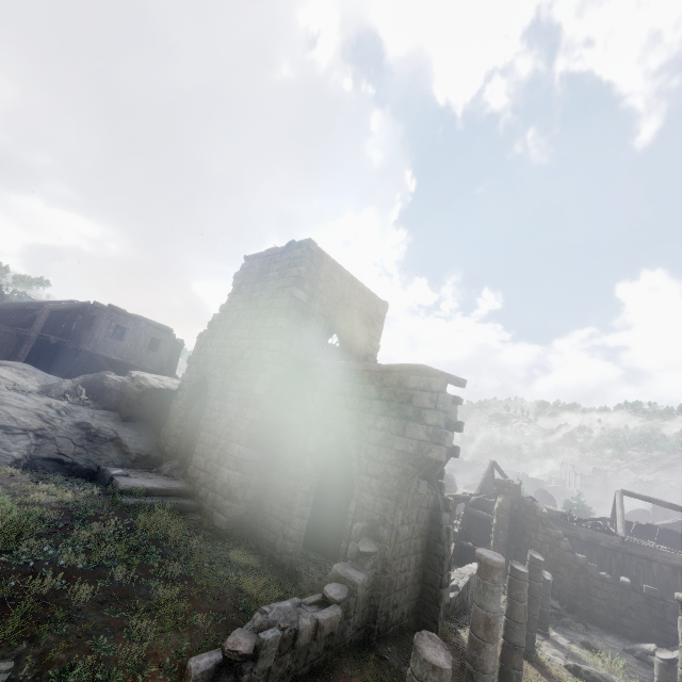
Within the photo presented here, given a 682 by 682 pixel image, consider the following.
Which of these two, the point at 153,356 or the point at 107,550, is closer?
the point at 107,550

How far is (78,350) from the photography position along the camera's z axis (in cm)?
2180

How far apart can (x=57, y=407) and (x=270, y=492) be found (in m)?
8.75

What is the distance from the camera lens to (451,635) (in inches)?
427

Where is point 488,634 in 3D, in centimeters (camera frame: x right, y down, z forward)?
(288, 574, 666)

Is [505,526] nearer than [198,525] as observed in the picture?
No

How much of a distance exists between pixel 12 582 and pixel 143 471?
7584mm

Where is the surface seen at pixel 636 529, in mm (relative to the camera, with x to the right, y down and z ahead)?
(23712, 15082, 27344)

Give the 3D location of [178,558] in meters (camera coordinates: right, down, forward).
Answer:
(-3.83, 5.13, 8.03)

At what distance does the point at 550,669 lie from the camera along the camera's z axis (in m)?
11.1

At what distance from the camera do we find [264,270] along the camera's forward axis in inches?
564

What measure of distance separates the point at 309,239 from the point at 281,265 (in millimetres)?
1563

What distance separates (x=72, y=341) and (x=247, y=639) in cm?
2304

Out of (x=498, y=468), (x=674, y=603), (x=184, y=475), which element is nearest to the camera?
(x=184, y=475)

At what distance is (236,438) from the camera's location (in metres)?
11.5

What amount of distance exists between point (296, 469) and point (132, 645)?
5.93m

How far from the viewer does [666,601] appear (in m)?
15.9

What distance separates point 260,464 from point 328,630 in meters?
5.63

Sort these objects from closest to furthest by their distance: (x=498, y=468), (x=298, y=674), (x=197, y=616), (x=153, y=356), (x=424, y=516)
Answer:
(x=298, y=674)
(x=197, y=616)
(x=424, y=516)
(x=153, y=356)
(x=498, y=468)

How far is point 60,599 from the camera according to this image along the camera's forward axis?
5609mm

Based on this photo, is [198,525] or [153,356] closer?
[198,525]

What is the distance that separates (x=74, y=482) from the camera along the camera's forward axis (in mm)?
10023

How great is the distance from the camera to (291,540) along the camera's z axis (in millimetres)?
10023
